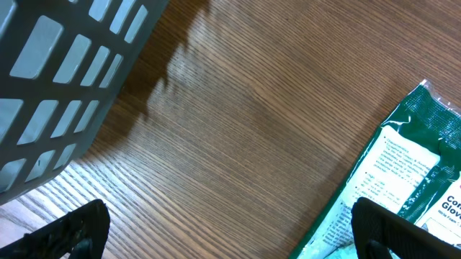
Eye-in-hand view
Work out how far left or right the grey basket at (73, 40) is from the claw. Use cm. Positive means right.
-8.4
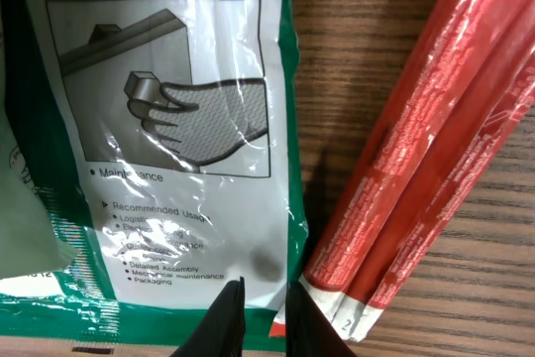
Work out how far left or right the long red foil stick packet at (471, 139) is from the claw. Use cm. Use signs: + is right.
4.8
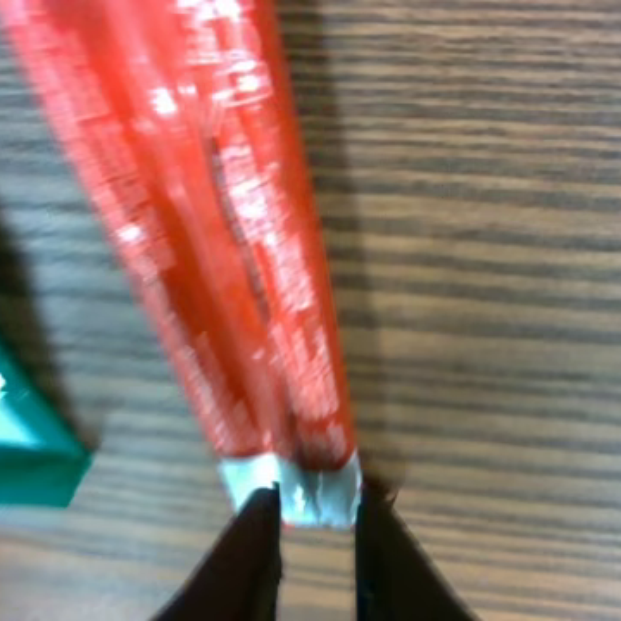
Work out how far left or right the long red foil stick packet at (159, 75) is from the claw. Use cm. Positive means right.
-1.8
